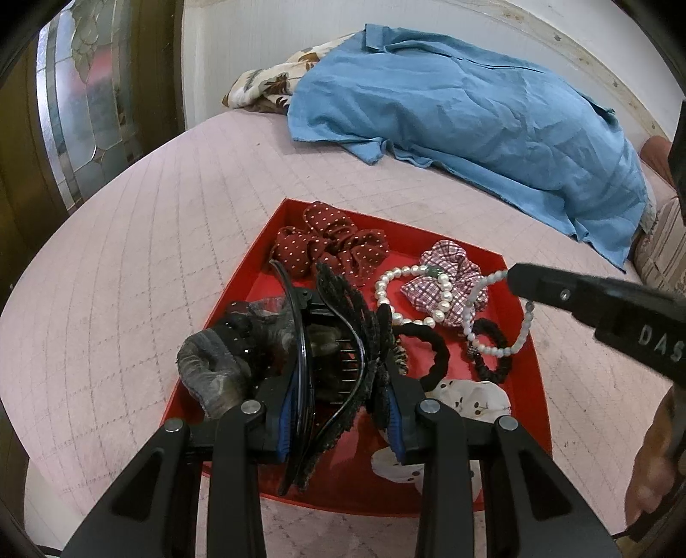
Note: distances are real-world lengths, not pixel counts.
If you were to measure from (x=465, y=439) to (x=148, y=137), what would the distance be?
108.9 centimetres

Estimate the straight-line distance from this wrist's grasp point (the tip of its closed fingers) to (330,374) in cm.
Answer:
2.5

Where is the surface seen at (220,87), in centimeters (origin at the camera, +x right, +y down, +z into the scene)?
(-47.1, -78.2, 72.6)

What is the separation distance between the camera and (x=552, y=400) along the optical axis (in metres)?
0.17

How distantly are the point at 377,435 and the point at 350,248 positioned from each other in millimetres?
144

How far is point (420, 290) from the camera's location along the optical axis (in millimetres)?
206

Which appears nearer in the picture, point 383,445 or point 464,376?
point 383,445

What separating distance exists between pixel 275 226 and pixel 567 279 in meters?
0.22

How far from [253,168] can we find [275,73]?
1.273 feet

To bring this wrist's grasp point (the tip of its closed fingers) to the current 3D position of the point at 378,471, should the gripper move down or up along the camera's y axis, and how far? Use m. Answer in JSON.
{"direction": "down", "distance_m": 0.057}

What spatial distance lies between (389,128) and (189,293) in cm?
46.2

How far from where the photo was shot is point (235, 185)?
32.3 centimetres

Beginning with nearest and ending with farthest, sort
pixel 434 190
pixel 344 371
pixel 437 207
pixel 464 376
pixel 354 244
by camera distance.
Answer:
pixel 344 371 → pixel 464 376 → pixel 354 244 → pixel 437 207 → pixel 434 190

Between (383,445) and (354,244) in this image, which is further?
(354,244)

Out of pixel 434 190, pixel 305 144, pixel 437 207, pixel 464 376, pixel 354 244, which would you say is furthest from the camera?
pixel 305 144

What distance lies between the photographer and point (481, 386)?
0.437ft

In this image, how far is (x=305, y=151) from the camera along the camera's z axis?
419mm

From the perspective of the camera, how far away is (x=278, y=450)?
65 mm

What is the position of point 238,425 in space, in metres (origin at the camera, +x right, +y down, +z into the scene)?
(-0.031, 0.042, 0.068)

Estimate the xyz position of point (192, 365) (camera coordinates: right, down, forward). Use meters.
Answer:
(-0.072, 0.037, 0.109)

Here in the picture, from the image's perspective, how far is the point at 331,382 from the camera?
106 millimetres

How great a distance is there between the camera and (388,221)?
242 millimetres

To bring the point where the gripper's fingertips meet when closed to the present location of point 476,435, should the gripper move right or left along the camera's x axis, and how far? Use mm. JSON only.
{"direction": "right", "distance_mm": 43}

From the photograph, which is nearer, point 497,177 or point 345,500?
point 345,500

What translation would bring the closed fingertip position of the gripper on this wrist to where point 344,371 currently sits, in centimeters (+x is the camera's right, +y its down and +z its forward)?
(0.2, 0.0, -2.4)

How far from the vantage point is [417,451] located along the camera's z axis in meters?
0.07

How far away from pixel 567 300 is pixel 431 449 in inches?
3.68
